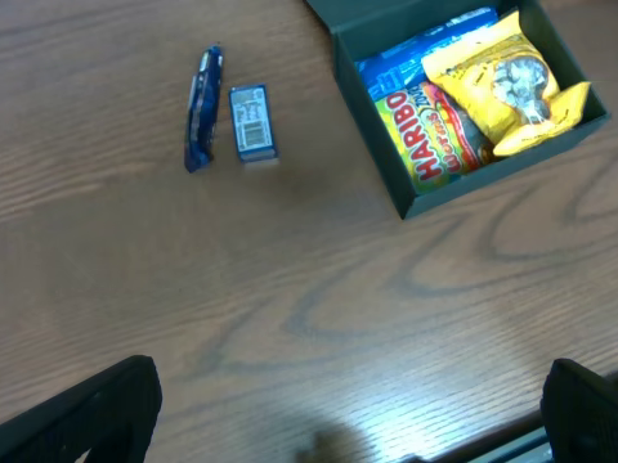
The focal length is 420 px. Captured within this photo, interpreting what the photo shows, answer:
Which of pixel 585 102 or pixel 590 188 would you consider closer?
pixel 585 102

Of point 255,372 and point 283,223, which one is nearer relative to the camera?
point 255,372

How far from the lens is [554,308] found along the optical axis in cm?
39.5

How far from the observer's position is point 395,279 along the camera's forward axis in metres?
0.42

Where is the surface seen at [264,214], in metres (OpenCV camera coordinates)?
(-0.045, -0.018, 0.444)

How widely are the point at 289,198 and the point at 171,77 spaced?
0.20 metres

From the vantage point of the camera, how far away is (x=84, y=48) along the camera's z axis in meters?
0.51

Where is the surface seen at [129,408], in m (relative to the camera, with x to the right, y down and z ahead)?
(-0.036, 0.036, 0.088)

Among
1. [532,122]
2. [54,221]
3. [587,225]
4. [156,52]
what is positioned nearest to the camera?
[532,122]

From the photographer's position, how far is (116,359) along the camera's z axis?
16.83 inches

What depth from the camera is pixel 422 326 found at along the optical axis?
1.328 feet

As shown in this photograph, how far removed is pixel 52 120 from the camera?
491 millimetres

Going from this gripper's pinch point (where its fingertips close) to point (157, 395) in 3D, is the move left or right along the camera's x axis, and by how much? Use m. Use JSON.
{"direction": "left", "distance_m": 0.043}

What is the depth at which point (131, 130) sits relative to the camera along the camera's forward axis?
1.573 feet

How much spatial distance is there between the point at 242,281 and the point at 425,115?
0.835 feet

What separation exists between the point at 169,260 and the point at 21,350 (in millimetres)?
168

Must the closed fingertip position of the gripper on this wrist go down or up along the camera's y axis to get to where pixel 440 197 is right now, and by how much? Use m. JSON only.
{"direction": "up", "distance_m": 0.067}

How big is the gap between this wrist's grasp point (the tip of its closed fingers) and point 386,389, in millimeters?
330

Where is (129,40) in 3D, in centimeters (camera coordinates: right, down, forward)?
(-20.8, -22.3, 50.5)

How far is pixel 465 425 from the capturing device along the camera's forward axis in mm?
382

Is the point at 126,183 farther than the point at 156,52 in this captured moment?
No

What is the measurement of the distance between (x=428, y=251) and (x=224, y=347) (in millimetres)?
225

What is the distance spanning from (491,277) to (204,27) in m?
0.43

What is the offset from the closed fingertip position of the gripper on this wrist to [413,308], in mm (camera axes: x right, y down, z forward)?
(97, 43, 315)

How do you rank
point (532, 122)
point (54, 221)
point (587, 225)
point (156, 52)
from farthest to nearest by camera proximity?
point (156, 52) > point (54, 221) > point (587, 225) > point (532, 122)

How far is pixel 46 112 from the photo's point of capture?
494 mm

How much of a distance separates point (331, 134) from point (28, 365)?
0.38m
